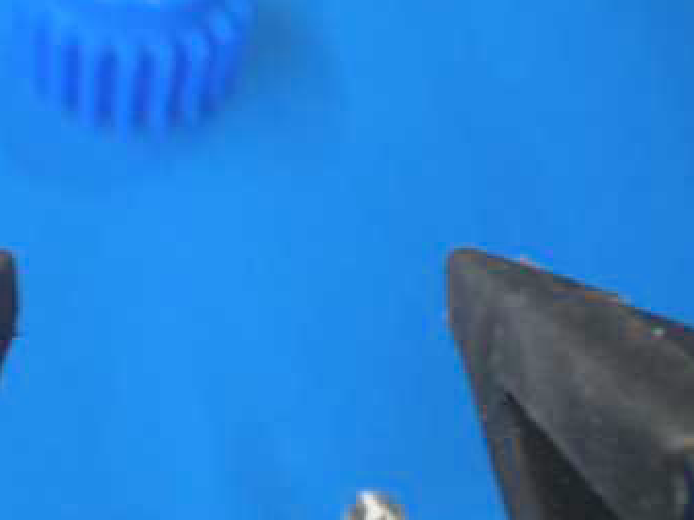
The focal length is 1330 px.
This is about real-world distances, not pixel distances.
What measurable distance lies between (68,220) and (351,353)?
78 millimetres

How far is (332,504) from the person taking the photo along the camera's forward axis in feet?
1.00

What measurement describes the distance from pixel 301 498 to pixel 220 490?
19 millimetres

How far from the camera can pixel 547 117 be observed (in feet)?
1.24

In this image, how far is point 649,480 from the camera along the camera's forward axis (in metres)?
0.10

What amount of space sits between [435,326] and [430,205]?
3.7 cm

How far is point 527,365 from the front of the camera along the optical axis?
12.5 centimetres

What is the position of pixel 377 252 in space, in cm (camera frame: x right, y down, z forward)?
(0.8, -0.2, 34.4)

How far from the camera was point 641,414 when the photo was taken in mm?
98

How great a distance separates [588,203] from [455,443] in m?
0.09

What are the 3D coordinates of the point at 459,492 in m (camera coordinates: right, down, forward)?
(0.026, 0.053, 0.310)

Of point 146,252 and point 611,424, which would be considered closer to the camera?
point 611,424

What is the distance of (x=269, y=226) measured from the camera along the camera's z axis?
0.34m

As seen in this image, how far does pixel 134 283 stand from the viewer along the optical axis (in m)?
0.33

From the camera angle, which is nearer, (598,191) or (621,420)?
(621,420)

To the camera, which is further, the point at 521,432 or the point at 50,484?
the point at 50,484

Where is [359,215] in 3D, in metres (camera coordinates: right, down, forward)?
(0.003, -0.012, 0.350)

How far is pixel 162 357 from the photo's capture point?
1.041ft

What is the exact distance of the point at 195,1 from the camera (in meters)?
0.32

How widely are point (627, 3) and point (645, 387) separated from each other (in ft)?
1.07
